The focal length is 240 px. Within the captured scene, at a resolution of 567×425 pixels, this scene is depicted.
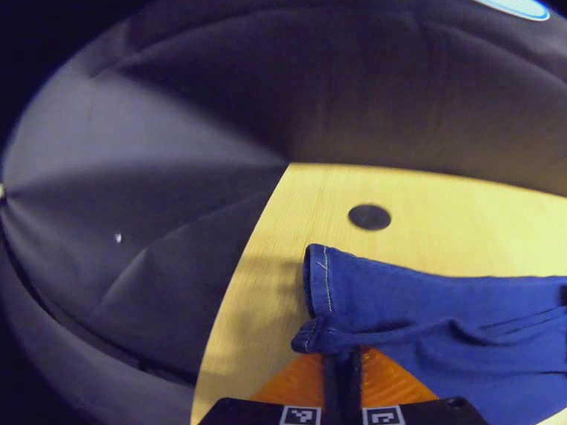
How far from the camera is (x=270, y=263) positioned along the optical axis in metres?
0.248

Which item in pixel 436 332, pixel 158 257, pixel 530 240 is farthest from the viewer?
pixel 158 257

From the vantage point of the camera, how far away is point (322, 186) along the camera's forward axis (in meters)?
0.339

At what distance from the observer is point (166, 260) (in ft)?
1.191

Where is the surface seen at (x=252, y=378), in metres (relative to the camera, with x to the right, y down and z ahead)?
(-0.036, 0.149, 0.148)

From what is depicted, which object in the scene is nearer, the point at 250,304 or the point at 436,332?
the point at 436,332

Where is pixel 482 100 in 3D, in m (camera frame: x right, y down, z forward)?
(0.218, -0.167, 0.177)

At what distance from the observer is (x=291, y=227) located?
0.941 feet

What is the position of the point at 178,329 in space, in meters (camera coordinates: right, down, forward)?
(-0.172, 0.187, 0.294)

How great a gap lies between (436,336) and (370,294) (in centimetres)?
7.2

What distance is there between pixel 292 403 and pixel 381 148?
0.340 meters

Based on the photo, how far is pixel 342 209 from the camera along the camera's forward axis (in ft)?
0.980

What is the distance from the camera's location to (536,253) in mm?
188

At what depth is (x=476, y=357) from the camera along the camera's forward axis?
0.104m

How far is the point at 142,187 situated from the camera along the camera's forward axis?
0.304 m

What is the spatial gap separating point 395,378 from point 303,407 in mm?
48

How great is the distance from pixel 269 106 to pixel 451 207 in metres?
0.294

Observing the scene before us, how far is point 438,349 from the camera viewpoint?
0.123 metres

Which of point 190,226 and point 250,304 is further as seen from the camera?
point 190,226

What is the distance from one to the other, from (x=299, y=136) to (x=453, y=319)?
1.009 ft

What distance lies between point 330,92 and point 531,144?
310 mm

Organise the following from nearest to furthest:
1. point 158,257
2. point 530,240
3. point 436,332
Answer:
point 436,332
point 530,240
point 158,257

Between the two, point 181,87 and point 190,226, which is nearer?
point 181,87
